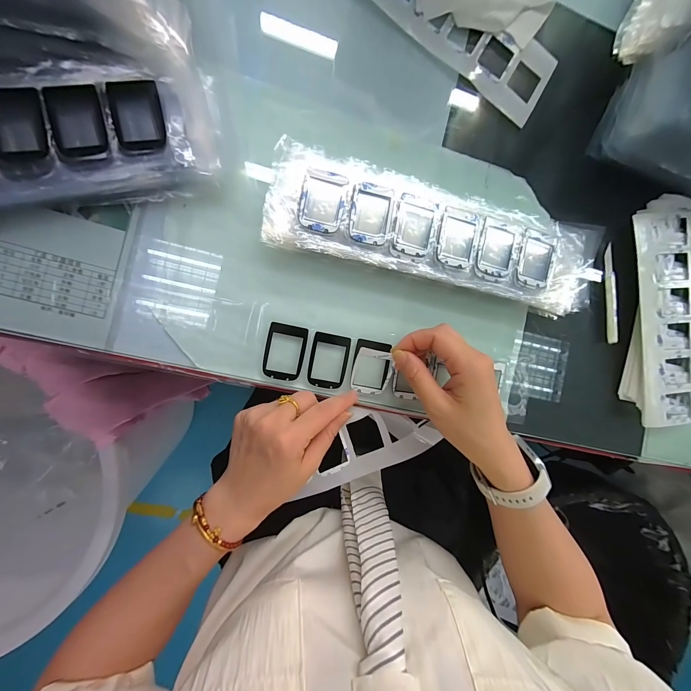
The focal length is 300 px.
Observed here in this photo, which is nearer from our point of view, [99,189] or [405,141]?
[99,189]

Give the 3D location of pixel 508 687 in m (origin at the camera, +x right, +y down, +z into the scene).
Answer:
(0.096, 0.201, 0.178)

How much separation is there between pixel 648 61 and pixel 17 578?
1.278 meters

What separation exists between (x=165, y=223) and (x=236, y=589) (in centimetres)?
34.4

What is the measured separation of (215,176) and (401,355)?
0.225 meters

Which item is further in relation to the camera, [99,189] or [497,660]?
[99,189]

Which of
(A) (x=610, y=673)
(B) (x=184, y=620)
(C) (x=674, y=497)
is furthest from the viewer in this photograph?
(C) (x=674, y=497)

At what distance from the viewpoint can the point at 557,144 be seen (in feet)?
1.274

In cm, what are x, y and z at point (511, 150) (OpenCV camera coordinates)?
(24.7, -28.9, 44.9)

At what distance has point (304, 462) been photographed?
0.834 ft

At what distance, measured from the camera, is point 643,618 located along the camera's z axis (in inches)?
25.92

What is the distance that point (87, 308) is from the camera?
0.849 ft

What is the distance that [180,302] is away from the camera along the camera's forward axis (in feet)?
0.894

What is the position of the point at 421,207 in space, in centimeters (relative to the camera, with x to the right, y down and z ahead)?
(6.8, -12.3, 27.0)

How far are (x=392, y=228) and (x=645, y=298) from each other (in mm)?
296

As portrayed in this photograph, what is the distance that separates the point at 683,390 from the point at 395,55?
0.473m

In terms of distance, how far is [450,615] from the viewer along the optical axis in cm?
21.2

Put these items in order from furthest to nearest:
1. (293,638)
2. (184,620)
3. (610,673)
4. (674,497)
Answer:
(674,497) → (184,620) → (610,673) → (293,638)

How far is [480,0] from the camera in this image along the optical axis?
0.300m

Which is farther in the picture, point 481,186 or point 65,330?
point 481,186

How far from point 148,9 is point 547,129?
450 mm

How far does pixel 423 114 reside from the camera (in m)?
0.319

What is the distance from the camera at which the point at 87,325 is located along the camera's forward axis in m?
0.259
